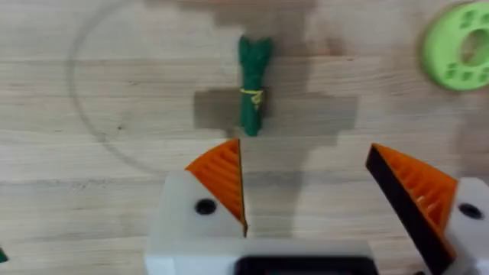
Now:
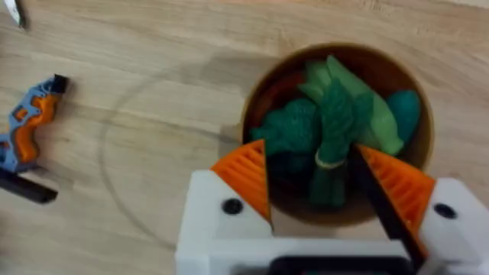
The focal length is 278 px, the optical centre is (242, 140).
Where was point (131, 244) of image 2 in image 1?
[40, 69]
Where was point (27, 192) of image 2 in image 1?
out of view
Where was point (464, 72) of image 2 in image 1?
out of view
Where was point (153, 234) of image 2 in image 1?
[57, 51]
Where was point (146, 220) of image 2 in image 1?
[42, 36]
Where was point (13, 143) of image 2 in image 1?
out of view
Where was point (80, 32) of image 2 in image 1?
out of view
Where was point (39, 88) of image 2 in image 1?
out of view
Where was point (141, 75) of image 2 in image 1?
out of view
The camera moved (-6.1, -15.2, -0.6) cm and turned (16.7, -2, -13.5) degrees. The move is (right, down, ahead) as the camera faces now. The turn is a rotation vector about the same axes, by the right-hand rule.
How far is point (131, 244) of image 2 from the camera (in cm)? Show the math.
Same point in image 1: (40, 69)
Lens distortion: small
Without the rotation = (40, 69) rotated by (-16.7, 2, 13.5) degrees = (75, 111)
Disparity in y = 111 - 244 = -133 px
Pixels from centre = 111 - 140 = -29 px
Depth = (focal length · move down - pixels from centre · move ahead) / disparity = (278 · (-15.2) - (-29) · (-0.6)) / (-133) = (-4225.6 - 17.4) / (-133) = -4243 / (-133) = 31.9 cm
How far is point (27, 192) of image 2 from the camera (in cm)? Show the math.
Same point in image 1: out of view, so can't triangulate
Depth by eye ≈ 26.6 cm
